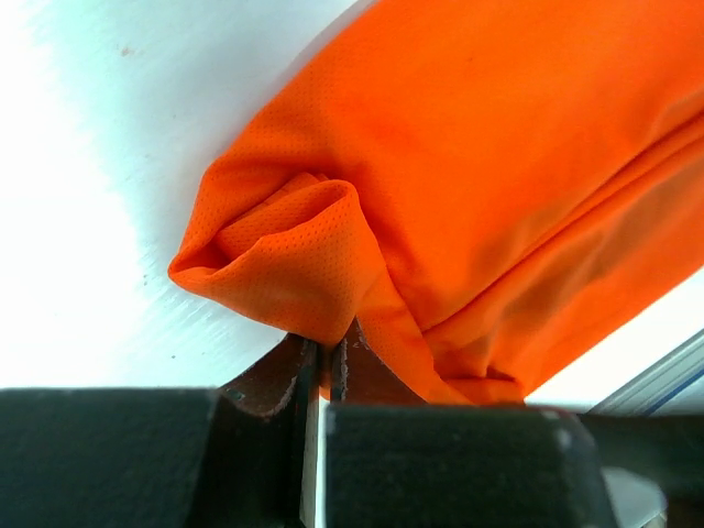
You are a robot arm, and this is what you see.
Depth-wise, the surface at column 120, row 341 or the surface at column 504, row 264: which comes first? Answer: The surface at column 120, row 341.
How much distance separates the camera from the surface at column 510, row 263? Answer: 17.9 cm.
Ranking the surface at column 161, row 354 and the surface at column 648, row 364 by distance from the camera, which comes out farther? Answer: The surface at column 648, row 364.
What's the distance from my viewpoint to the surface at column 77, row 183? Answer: 10.9 cm.
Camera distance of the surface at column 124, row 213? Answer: 11.7 cm.
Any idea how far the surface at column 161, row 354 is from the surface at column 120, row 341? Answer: 1.4 cm.
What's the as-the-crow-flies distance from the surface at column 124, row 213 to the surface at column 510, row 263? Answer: 14.4 cm.
